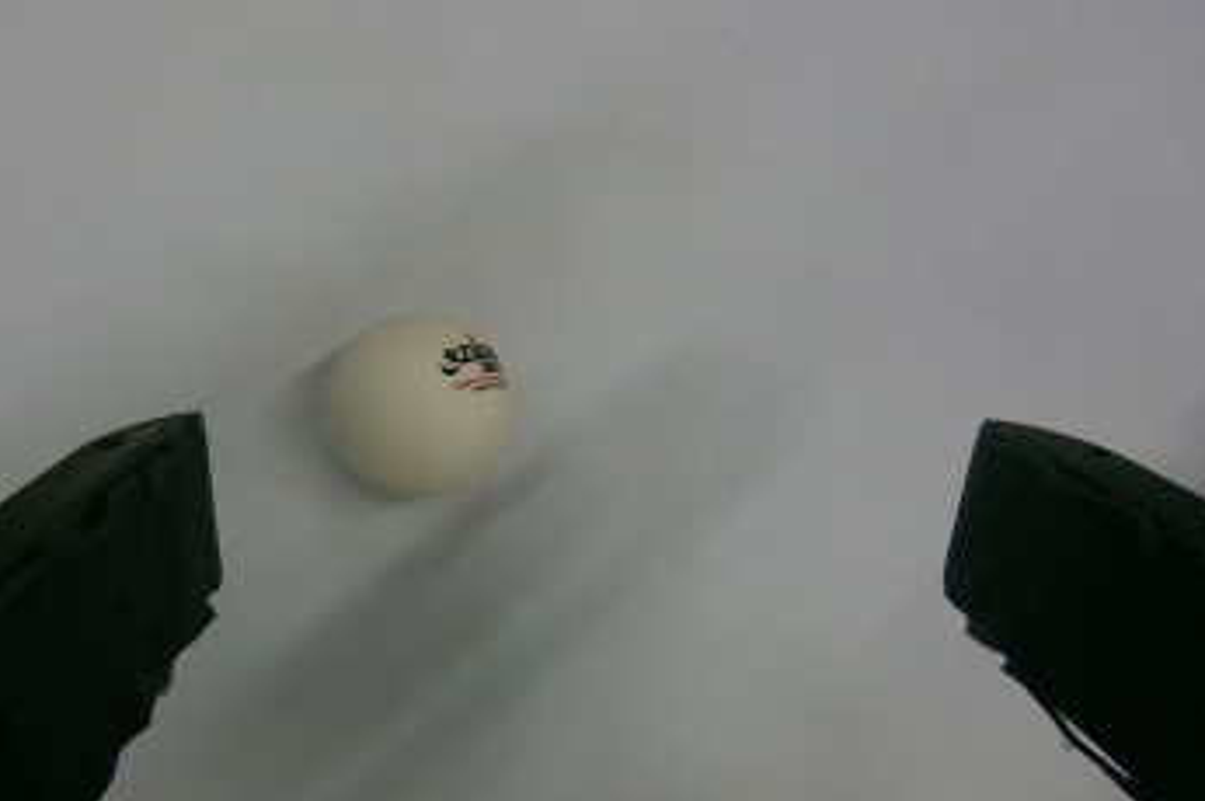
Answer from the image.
The real-world width of the white ball is close to 4.0 cm.
